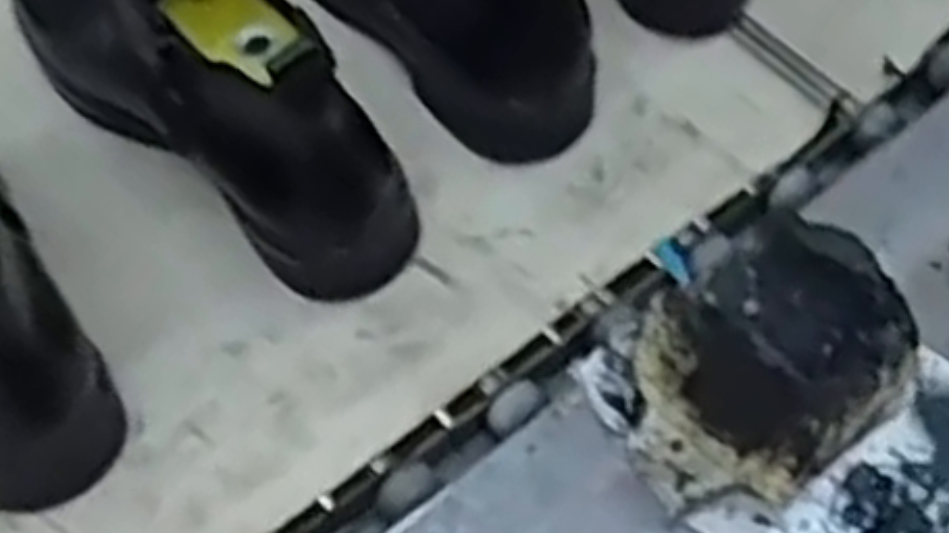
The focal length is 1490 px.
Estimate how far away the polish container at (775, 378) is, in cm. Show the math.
Edge pixels: (640, 459), (889, 274)
Real size ≈ 11.6 cm
Size in pixels = √((889 - 640)² + (459 - 274)²) = 310 px
Depth = focal length · real size / size in pixels = 1490 · 11.6 / 310 = 55.8 cm
